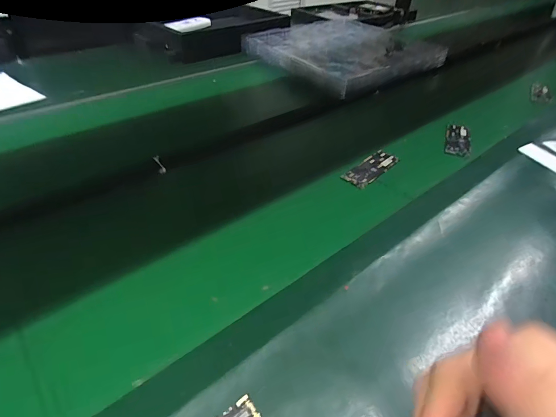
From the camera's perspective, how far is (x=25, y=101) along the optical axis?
0.732 metres

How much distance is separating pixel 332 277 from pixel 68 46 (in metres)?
1.080

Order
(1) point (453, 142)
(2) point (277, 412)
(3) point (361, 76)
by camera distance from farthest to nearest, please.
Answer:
(3) point (361, 76), (1) point (453, 142), (2) point (277, 412)

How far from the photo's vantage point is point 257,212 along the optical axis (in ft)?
1.721

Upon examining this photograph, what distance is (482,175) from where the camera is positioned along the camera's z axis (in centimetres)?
57.8

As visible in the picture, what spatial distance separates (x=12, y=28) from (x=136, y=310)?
95.7cm

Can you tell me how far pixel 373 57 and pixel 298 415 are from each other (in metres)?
0.888

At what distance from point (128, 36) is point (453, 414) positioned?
1.241 meters

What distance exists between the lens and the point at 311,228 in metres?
0.501

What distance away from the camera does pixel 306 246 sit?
49.8 cm

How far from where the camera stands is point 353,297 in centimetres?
38.5

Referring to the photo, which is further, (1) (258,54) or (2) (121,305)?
(1) (258,54)

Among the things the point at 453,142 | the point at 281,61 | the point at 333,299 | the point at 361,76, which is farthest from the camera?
the point at 281,61

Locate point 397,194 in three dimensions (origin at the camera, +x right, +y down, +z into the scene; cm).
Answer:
(18.4, -2.2, 53.4)

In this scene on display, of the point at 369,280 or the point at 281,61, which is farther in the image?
the point at 281,61

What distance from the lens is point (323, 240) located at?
491 millimetres

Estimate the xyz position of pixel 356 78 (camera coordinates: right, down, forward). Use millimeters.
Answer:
(180, -297, 788)

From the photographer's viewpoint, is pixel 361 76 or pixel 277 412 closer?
pixel 277 412

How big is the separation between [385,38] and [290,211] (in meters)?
0.886

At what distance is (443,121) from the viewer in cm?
73.3

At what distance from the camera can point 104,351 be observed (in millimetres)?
431

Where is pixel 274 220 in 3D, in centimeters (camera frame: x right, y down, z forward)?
(-0.6, 1.8, 51.6)

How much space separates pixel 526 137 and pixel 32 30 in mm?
1253
